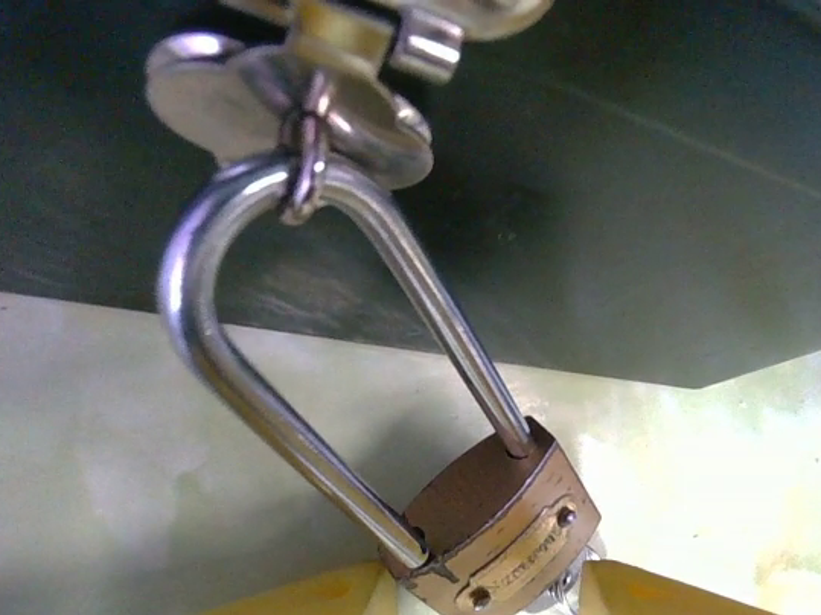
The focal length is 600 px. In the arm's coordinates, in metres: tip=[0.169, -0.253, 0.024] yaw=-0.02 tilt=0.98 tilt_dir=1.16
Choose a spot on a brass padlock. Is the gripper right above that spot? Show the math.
Brass padlock: pixel (501, 524)
Spot straight below the gripper: (486, 551)
Gap right in the picture ≈ -0.006 m (as if seen from straight overhead; perspective puts the point's pixel right of the landing spot)
Gap up in the picture ≈ 0.003 m
Picture right, in the arm's axes = (cos(yaw), sin(yaw)) = (cos(-0.02), sin(-0.02)) = (1.000, -0.020)
Picture up, in the arm's axes = (-sin(yaw), cos(yaw)) = (0.020, 1.000)
Move = gap right · picture right + gap up · picture up = -0.006 · (1.000, -0.020) + 0.003 · (0.020, 1.000) = (-0.006, 0.003) m
New position = tip + move = (0.169, -0.253) + (-0.006, 0.003) = (0.163, -0.250) m
Length of the move = √((-0.006)² + 0.003²) = 0.007 m
Lined up (within 0.02 m)? 0.007 < 0.02, so yes
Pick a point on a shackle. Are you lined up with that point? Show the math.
Shackle: pixel (252, 186)
Spot straight below the gripper: (486, 551)
Gap right in the picture ≈ -0.046 m
Gap up in the picture ≈ 0.024 m
Picture right, in the arm's axes = (cos(yaw), sin(yaw)) = (cos(-0.02), sin(-0.02)) = (1.000, -0.020)
Picture up, in the arm's axes = (-sin(yaw), cos(yaw)) = (0.020, 1.000)
Move = gap right · picture right + gap up · picture up = -0.046 · (1.000, -0.020) + 0.024 · (0.020, 1.000) = (-0.046, 0.025) m
New position = tip + move = (0.169, -0.253) + (-0.046, 0.025) = (0.123, -0.228) m
Length of the move = √((-0.046)² + 0.025²) = 0.052 m
Lined up (within 0.02 m)? 0.052 ≥ 0.02, so no
